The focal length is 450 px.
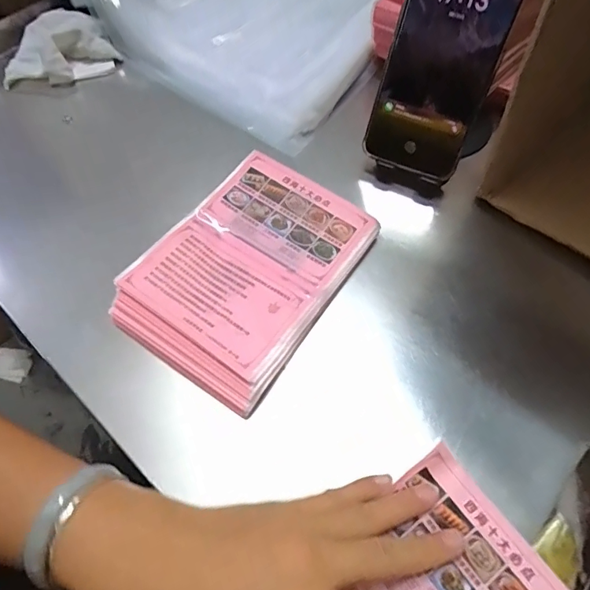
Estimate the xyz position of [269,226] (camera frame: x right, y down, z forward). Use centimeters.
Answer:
(-2.0, -5.4, 35.0)

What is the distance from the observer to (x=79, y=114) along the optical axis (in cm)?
53.8

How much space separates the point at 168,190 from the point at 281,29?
1.255ft

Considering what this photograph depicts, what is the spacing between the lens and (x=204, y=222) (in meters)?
0.348

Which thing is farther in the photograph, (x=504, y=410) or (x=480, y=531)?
(x=504, y=410)

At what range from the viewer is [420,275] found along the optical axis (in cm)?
34.1

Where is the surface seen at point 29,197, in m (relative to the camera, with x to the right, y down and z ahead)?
(-0.405, -0.150, 0.676)

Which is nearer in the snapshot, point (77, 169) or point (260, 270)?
point (260, 270)

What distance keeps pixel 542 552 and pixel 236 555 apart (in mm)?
176

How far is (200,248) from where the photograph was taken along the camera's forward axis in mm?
338

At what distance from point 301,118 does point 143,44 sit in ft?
0.754

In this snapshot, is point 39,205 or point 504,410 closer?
point 504,410

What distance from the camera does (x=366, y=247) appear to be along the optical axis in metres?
0.342

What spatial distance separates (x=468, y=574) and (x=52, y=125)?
61.6 cm

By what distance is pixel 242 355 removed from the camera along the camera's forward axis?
29.3 centimetres

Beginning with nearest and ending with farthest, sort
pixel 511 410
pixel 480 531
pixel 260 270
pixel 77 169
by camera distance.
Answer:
pixel 480 531, pixel 511 410, pixel 260 270, pixel 77 169

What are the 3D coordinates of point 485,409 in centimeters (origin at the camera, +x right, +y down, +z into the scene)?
(12.1, 7.2, 29.4)

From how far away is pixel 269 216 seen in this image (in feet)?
1.158

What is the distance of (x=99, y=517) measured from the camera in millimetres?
226

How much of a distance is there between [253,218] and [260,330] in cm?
9.8

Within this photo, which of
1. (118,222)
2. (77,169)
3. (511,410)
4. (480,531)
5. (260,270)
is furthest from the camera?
(118,222)

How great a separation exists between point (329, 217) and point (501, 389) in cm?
16.9

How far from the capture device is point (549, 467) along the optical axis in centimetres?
27.4
